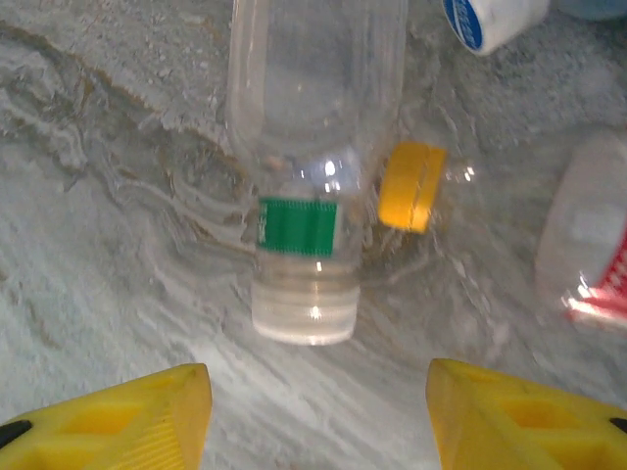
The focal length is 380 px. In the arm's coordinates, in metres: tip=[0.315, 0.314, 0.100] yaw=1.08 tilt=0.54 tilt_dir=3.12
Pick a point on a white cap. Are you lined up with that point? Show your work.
White cap: at (320, 317)
Where the gripper would land: (354, 335)
Gap right in the image: about -0.008 m
Gap up in the image: about 0.009 m
Image right, in the arm's axes = (cos(yaw), sin(yaw)) = (cos(1.08), sin(1.08)) = (0.471, 0.882)
Image up, in the arm's axes = (-sin(yaw), cos(yaw)) = (-0.882, 0.471)
Move = gap right * image right + gap up * image up = -0.008 * (0.471, 0.882) + 0.009 * (-0.882, 0.471) = (-0.012, -0.003) m
New position = tip + move = (0.315, 0.314) + (-0.012, -0.003) = (0.303, 0.311) m
Length of the move = sqrt((-0.012)^2 + (-0.003)^2) = 0.012 m
Lined up (within 0.02 m)? 0.012 < 0.02, so yes
